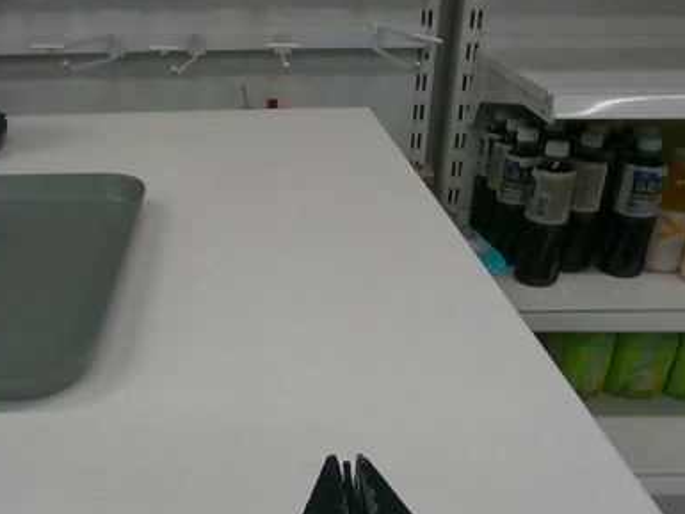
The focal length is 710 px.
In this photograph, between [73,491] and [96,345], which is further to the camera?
[96,345]

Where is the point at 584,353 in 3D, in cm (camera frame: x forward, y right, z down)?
(122.9, 40.5, 16.4)

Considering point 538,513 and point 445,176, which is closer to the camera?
point 538,513

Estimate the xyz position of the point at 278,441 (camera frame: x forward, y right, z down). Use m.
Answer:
(0.280, -0.026, 0.074)

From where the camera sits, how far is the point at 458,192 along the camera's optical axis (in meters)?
1.319

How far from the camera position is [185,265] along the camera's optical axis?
42.5cm

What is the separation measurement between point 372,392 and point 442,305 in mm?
93

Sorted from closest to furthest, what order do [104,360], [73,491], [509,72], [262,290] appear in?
[73,491]
[104,360]
[262,290]
[509,72]

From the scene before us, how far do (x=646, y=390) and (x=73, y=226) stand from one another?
111.4cm

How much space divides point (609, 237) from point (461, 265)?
2.556 feet

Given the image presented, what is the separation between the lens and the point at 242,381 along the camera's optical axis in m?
0.317

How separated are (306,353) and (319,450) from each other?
0.073 metres

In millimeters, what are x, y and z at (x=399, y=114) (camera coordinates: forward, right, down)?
(1266, 95, -244)

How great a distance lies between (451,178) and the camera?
1.310 metres

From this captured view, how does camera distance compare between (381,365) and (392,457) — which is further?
(381,365)

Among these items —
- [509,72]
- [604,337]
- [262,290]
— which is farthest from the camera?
[604,337]

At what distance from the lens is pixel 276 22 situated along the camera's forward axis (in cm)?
116.9

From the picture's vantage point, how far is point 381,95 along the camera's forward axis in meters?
1.246

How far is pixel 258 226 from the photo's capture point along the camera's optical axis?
0.483m

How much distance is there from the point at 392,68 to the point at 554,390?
98.3 centimetres

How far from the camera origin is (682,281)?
1136 millimetres

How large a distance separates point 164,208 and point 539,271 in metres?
0.726

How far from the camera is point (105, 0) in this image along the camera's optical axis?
1119 millimetres
